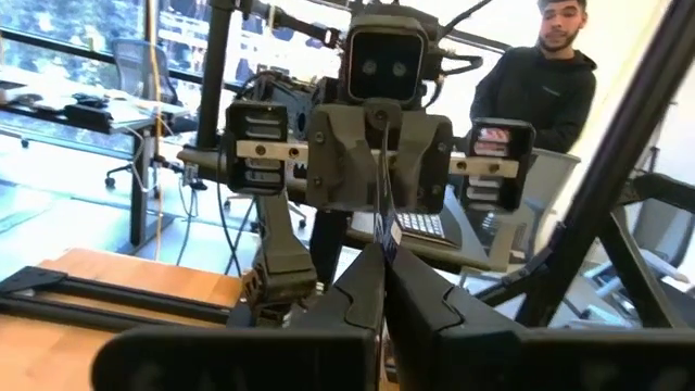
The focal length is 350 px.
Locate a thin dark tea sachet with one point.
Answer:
[382, 222]

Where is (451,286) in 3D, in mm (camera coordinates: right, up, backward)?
(22, -19, -75)

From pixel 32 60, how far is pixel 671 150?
4.97m

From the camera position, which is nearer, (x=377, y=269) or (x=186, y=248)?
(x=377, y=269)

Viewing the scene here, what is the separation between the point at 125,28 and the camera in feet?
8.85

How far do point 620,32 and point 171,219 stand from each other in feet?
10.56

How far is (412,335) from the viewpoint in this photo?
7.3 centimetres

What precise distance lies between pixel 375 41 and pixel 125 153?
10.925 ft

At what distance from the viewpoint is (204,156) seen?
0.84 m

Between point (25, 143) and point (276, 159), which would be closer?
point (276, 159)

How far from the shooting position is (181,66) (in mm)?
2832

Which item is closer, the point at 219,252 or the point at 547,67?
the point at 547,67

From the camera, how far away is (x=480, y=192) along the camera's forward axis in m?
0.23

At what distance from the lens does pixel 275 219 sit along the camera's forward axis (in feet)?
1.66

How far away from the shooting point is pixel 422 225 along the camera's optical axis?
37.15 inches

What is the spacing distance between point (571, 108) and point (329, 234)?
4.749 feet

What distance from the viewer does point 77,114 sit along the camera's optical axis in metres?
1.49

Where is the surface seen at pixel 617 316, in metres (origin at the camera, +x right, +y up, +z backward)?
(1.744, -0.768, -2.273)
